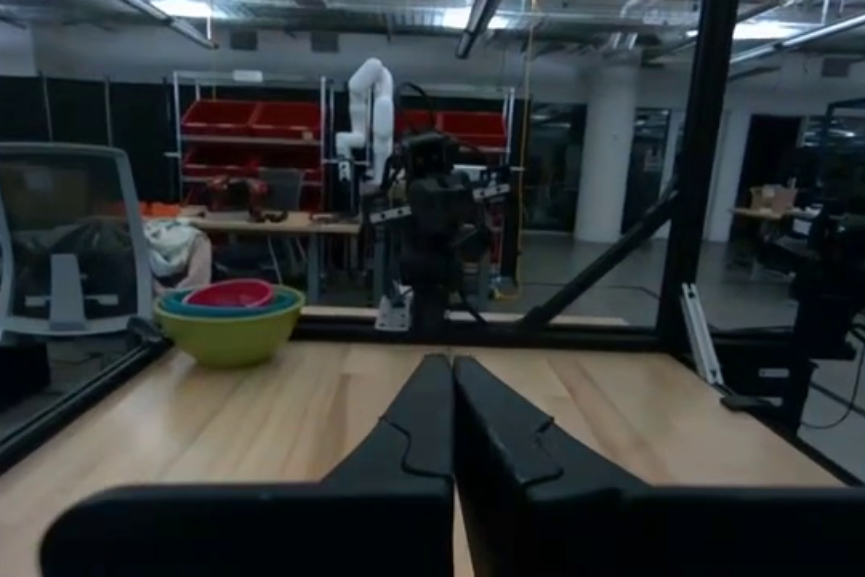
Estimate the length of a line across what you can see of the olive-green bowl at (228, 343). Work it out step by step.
Real size ~ 15.2 cm
Opposite edges: (168, 336), (295, 322)
Size in the image = sqrt((295 - 168)**2 + (336 - 322)**2) = 128 px
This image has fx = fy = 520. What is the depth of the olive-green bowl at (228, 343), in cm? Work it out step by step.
Distance from the camera = focal length * real size / size in the image = 520 * 15.2 / 128 = 61.8 cm
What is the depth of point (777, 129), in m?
4.92
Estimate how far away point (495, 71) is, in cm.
494.6
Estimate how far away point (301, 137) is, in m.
3.55
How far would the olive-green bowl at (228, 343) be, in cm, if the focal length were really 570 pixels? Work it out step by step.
Distance from the camera = focal length * real size / size in the image = 570 * 15.2 / 128 = 67.7 cm
